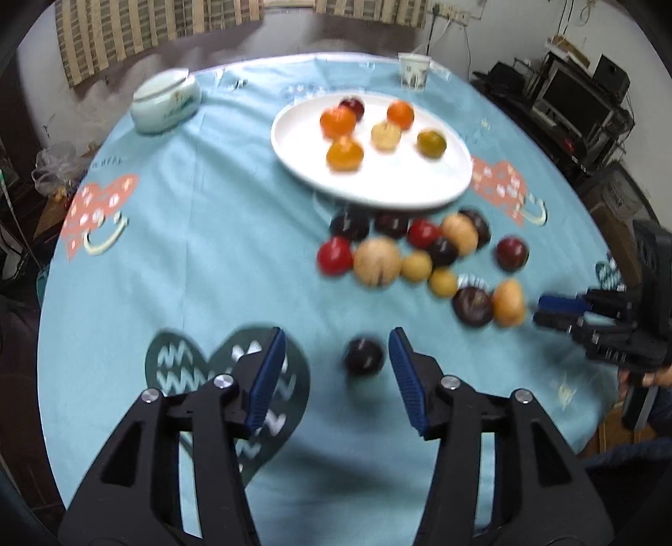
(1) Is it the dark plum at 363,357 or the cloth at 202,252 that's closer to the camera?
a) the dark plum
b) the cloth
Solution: a
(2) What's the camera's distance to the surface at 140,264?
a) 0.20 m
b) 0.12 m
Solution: a
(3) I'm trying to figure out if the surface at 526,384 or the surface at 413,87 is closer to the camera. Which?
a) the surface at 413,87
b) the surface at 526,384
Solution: b
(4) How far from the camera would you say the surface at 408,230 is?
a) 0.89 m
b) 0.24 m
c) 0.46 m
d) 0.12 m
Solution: b
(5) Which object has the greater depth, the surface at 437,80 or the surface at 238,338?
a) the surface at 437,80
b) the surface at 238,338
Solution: a
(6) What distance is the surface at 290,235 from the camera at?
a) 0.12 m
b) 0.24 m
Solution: b
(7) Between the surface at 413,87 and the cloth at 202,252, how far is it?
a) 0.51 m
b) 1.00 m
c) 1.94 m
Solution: a
